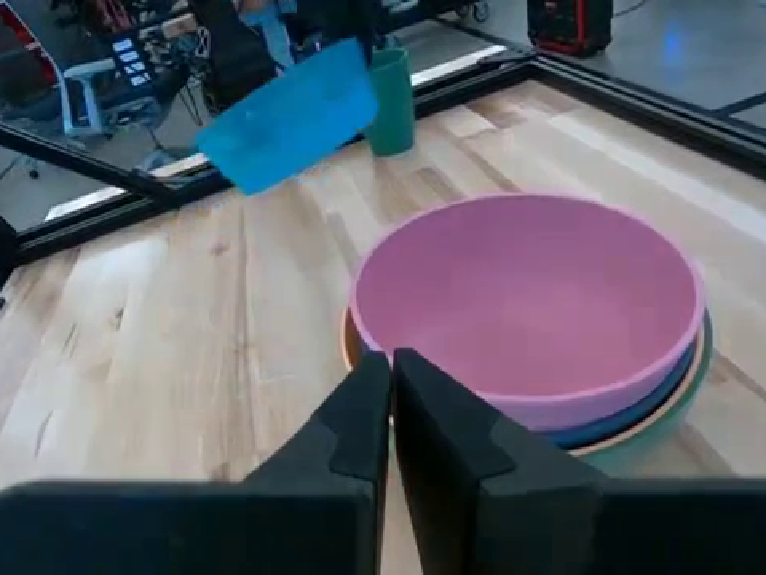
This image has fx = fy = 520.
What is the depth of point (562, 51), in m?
2.780
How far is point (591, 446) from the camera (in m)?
0.189
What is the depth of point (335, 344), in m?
0.382
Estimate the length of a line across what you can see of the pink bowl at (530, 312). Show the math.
Physical span ≈ 15.7 cm
Edge pixels: (394, 231), (697, 382)
Span in pixels = √((697 − 394)² + (382 − 231)²) = 339 px
